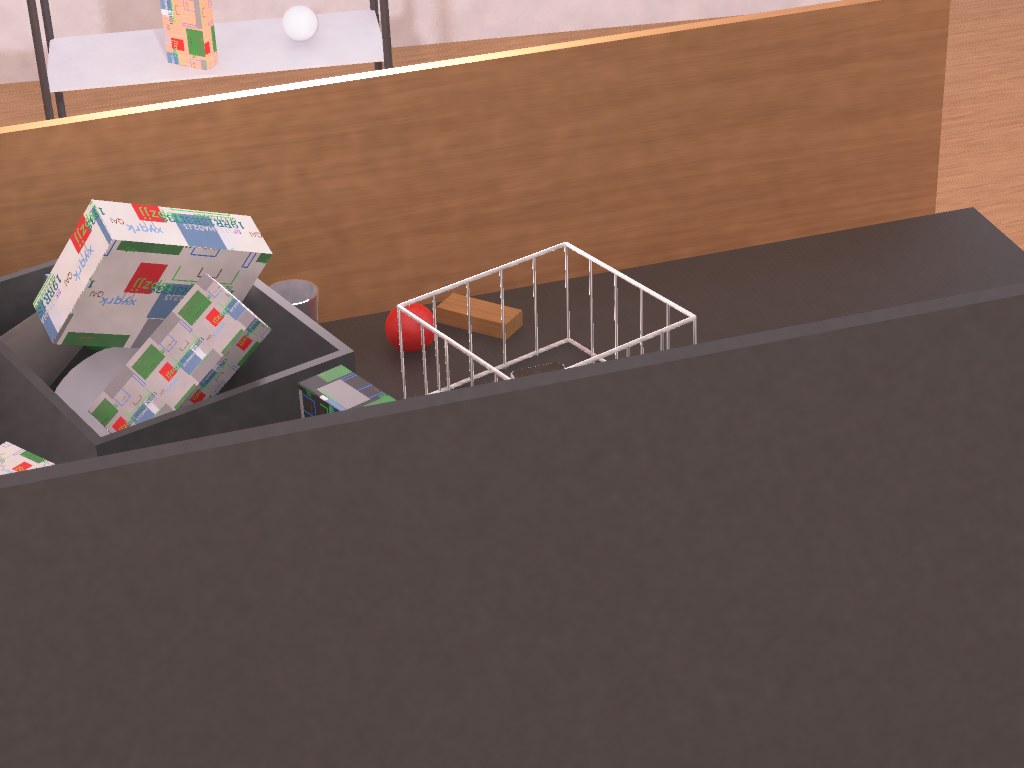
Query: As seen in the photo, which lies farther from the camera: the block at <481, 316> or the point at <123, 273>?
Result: The block at <481, 316>.
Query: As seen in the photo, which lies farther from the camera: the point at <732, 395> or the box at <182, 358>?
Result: The box at <182, 358>.
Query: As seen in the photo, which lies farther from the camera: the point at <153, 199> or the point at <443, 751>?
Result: The point at <153, 199>.
